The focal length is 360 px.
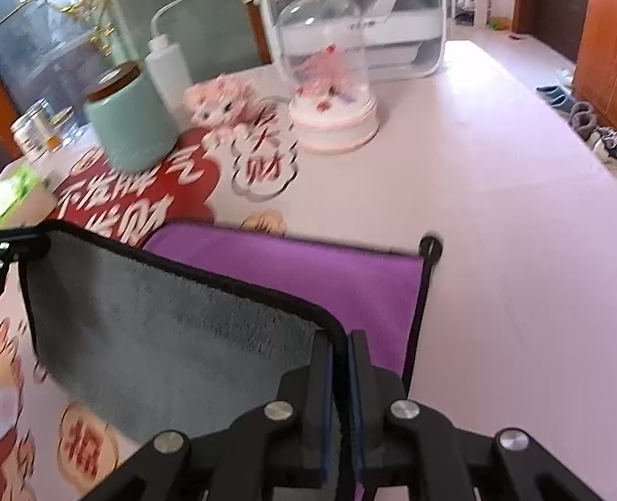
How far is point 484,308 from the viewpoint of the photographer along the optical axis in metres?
0.253

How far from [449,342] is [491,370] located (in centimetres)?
4.0

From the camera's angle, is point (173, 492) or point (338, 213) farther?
point (338, 213)

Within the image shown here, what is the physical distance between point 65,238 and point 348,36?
0.318 m

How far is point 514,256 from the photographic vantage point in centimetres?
27.4

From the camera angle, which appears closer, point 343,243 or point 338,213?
point 343,243

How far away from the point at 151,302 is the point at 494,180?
0.333 m

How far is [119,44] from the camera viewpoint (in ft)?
1.810

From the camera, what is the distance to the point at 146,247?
35.3 cm

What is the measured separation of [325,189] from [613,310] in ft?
1.002

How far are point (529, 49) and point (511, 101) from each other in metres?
2.484

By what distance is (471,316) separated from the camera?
25.2 cm

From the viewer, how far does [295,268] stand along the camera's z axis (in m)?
0.304

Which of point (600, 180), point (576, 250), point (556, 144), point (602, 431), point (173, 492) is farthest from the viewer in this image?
point (556, 144)

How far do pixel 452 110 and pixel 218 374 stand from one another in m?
0.418

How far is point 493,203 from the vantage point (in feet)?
1.023

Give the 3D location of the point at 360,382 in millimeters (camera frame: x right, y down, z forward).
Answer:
(13, 35, 89)

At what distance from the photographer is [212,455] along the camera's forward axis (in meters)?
0.068

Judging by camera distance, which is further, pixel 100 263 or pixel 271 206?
pixel 271 206

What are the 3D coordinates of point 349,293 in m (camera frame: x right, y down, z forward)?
(0.032, 0.034, 0.280)

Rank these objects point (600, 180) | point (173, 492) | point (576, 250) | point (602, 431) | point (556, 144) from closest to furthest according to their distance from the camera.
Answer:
point (173, 492), point (602, 431), point (576, 250), point (600, 180), point (556, 144)

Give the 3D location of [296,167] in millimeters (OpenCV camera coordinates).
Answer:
(-14, -92, 392)

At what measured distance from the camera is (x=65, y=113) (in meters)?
0.545
